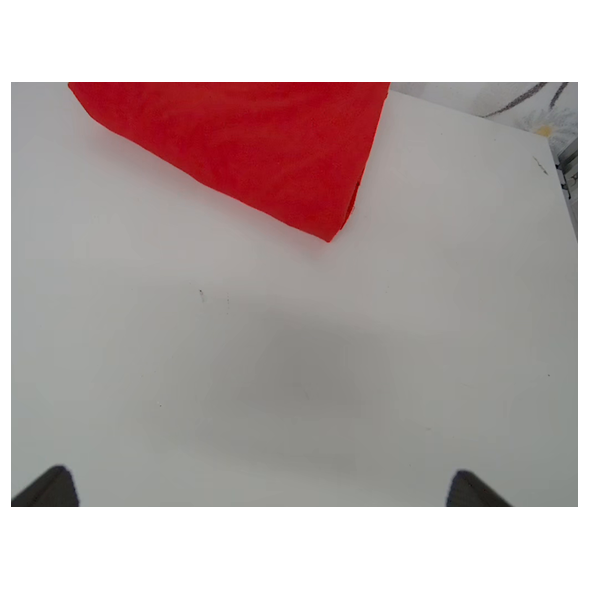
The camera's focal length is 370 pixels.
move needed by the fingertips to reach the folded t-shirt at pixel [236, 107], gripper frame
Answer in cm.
Left 1.6 centimeters, up 7.2 centimeters, forward 28.7 centimeters
